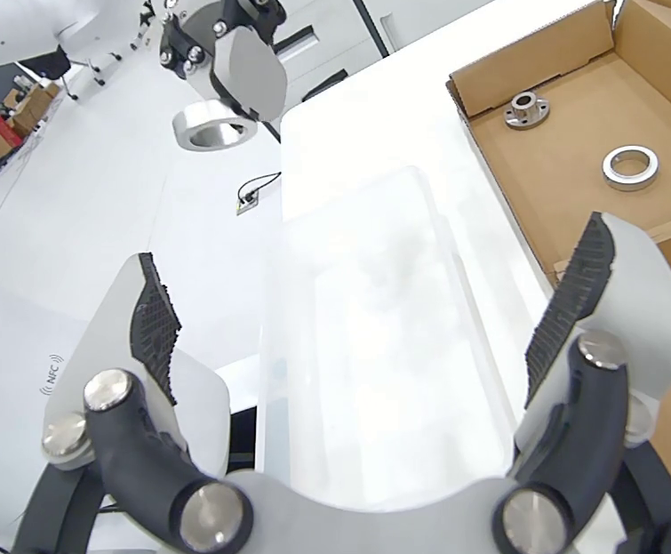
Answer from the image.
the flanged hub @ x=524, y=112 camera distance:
48.7 cm
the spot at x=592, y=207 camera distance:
40.1 cm
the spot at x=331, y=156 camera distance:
68.0 cm
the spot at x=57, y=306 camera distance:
235.8 cm
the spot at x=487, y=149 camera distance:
50.7 cm
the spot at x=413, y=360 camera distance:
43.0 cm
